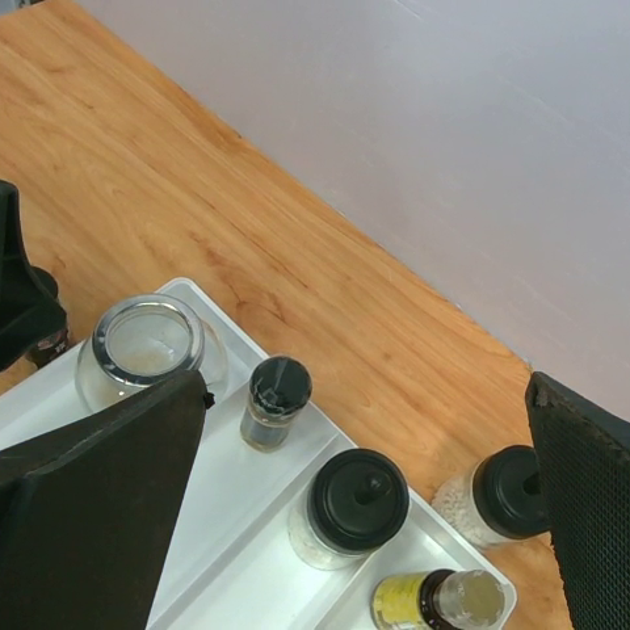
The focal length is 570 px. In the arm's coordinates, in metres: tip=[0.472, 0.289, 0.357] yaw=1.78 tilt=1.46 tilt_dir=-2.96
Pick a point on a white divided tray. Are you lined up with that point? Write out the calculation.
White divided tray: at (238, 583)
Where the gripper would land if lowered straight down: (242, 577)
Error right in the picture ≈ -0.002 m
Error up in the picture ≈ -0.004 m
Picture right, in the arm's axes = (cos(yaw), sin(yaw)) = (cos(1.78), sin(1.78)) = (-0.208, 0.978)
Picture up, in the arm's axes = (-sin(yaw), cos(yaw)) = (-0.978, -0.208)
Move = error right · picture right + error up · picture up = -0.002 · (-0.208, 0.978) + (-0.004) · (-0.978, -0.208) = (0.004, -0.001) m
Target = tip + move = (0.472, 0.289) + (0.004, -0.001) = (0.476, 0.288) m
Distance to move = √(0.004² + (-0.001)²) = 0.004 m
Lined up (within 0.02 m)? 0.004 < 0.02, so yes
